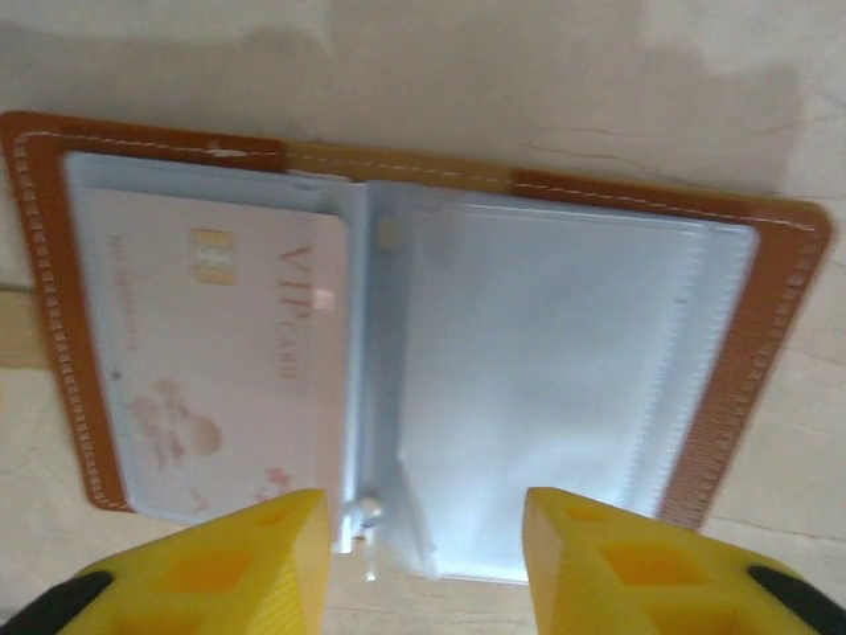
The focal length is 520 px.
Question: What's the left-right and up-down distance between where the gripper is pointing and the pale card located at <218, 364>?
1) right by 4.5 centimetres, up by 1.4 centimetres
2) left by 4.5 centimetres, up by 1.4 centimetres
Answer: 2

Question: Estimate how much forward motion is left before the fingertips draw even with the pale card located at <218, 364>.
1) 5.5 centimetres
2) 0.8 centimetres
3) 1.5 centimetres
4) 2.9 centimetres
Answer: 4

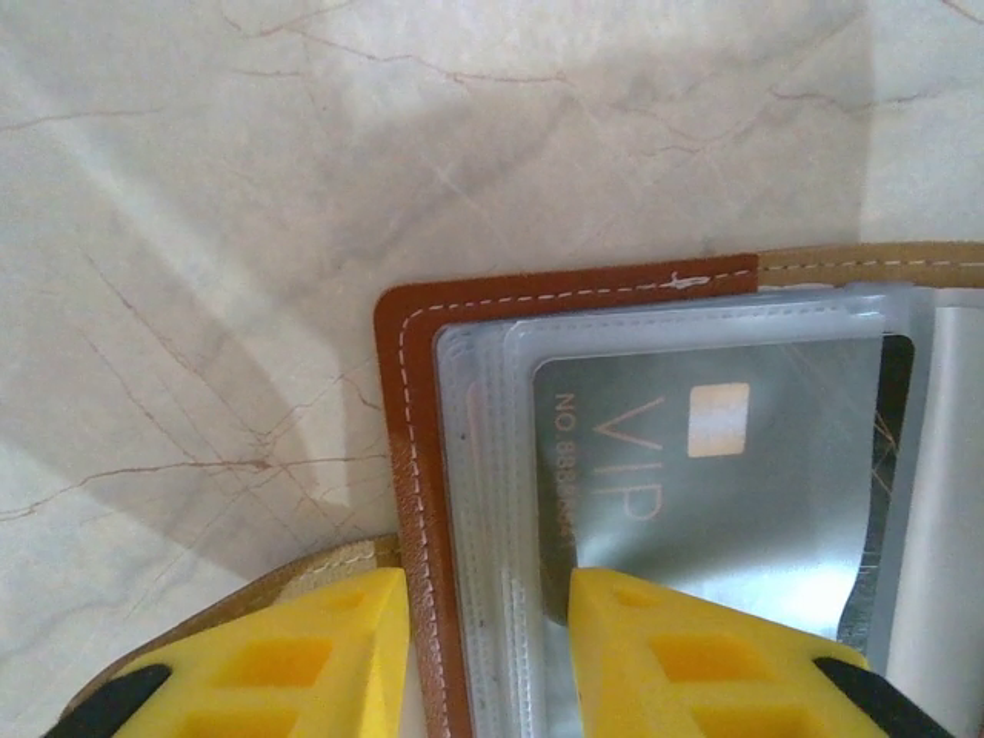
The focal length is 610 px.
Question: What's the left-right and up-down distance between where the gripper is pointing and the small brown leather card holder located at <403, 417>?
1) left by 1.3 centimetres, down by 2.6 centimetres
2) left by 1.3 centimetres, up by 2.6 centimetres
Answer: 2

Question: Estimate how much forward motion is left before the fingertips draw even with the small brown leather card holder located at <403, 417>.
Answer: 1.0 centimetres

